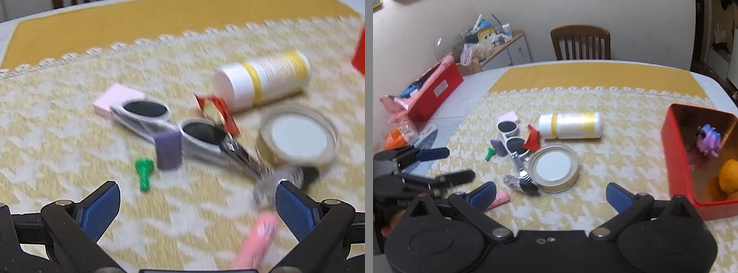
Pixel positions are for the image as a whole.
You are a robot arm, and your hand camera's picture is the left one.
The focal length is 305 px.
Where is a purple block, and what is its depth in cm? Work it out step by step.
Position in the image: (168, 150)
Endpoints: (155, 151), (181, 148)
Size in the image = √((181 - 155)² + (151 - 148)²) = 26 px
Physical size ≈ 2.2 cm
Distance from the camera = focal length · physical size / size in the image = 305 · 2.2 / 26 = 25.8 cm
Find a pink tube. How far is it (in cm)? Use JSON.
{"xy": [257, 242], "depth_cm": 18.9}
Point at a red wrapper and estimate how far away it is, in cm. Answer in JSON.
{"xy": [216, 111], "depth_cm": 27.9}
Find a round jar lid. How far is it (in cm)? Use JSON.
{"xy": [299, 137], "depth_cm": 26.1}
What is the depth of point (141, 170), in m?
0.240
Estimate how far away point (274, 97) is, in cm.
31.4
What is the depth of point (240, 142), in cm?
28.1
